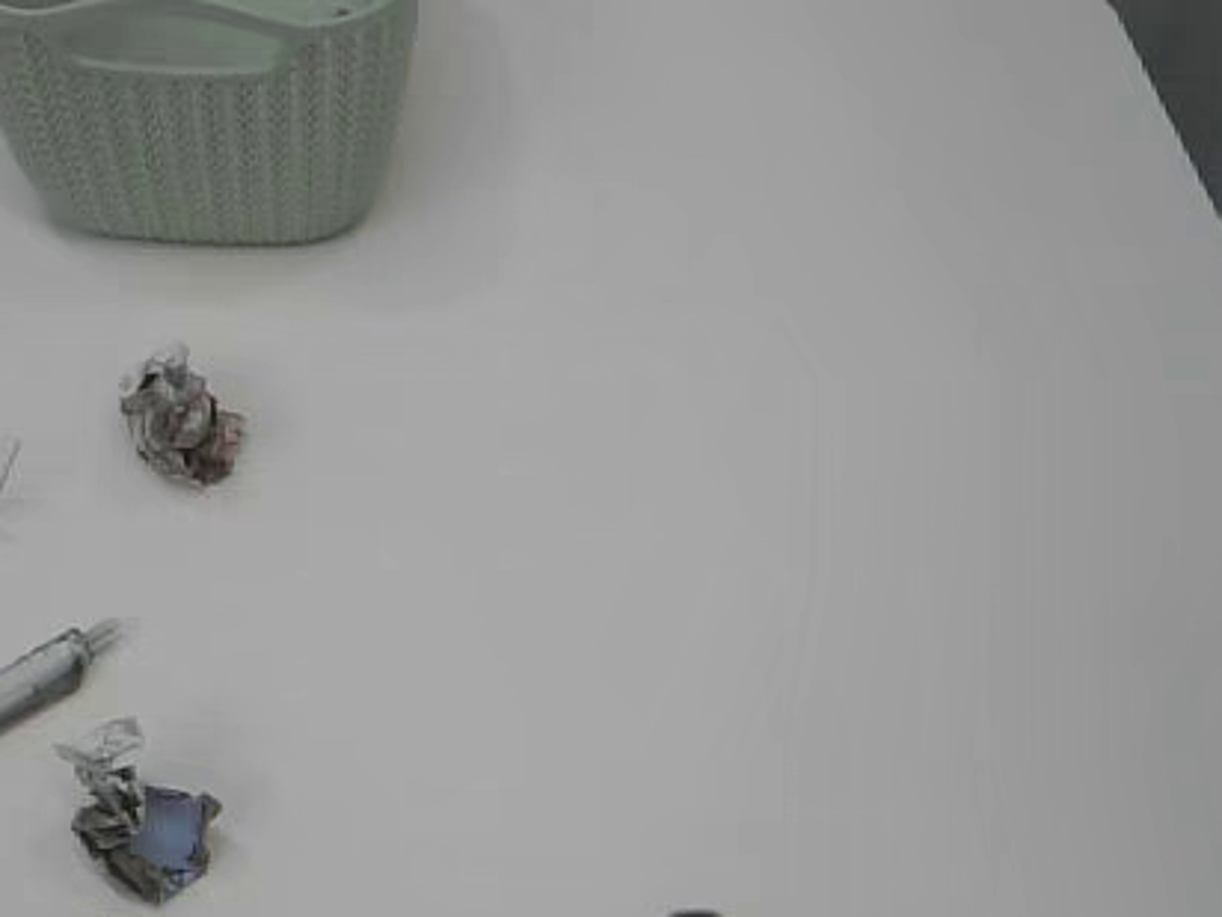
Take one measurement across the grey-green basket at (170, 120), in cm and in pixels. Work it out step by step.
Physical span ≈ 13.3 cm
Edge pixels: (1, 121), (395, 121)
Apparent span = 395 − 1 = 394 px
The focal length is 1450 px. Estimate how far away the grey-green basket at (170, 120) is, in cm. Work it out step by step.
Distance from the camera = focal length × physical span ÷ apparent span = 1450 × 13.3 ÷ 394 = 48.9 cm
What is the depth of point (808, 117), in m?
0.59
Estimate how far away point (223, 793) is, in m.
0.39
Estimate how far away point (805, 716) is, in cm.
41.4
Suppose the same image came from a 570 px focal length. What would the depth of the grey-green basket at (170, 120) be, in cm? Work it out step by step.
Distance from the camera = focal length × physical span ÷ apparent span = 570 × 13.3 ÷ 394 = 19.2 cm
